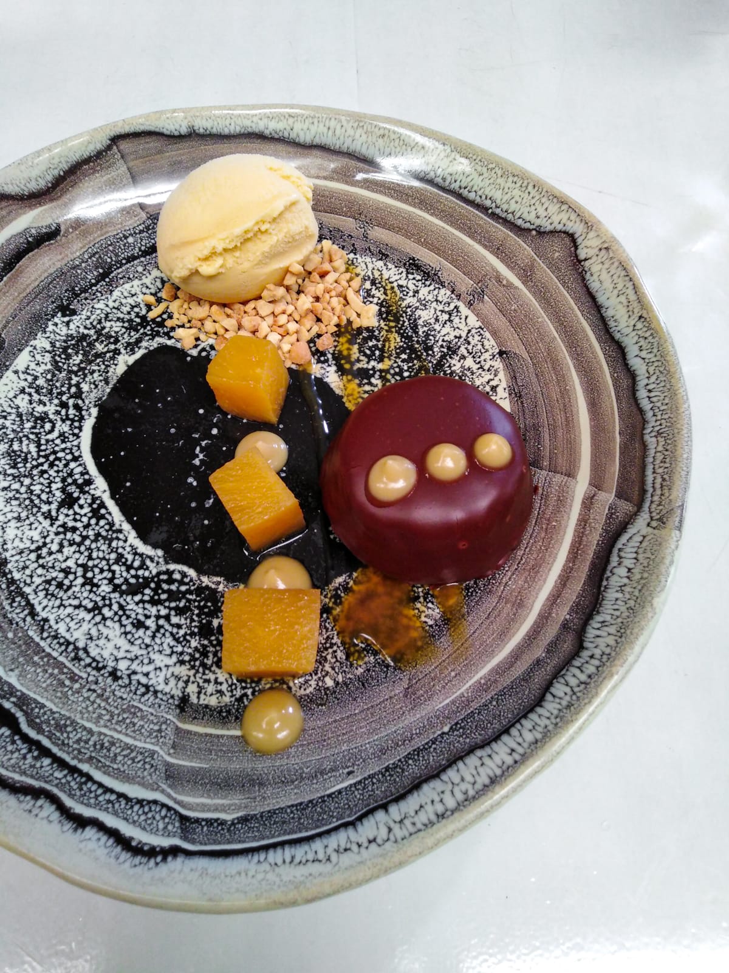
> Looking at the caramel dot at x=272, y=721, how wide is it?
1.9 cm
> Width of the ice cream scoop please.
A. 4.5 cm
B. 8.9 cm
A
> The dark red chocolate glaze less wide than 10 cm?
A. Yes
B. No
A
> how long the crushed nut pile in real life
A. 16.8 cm
B. 7.8 cm
C. 1.7 cm
D. 3.7 cm
B
> What's the as-the-crow-flies distance from the caramel dot at x=272, y=721 to the ice cream scoop at x=236, y=227?
A. 15.6 cm
B. 8.5 cm
A
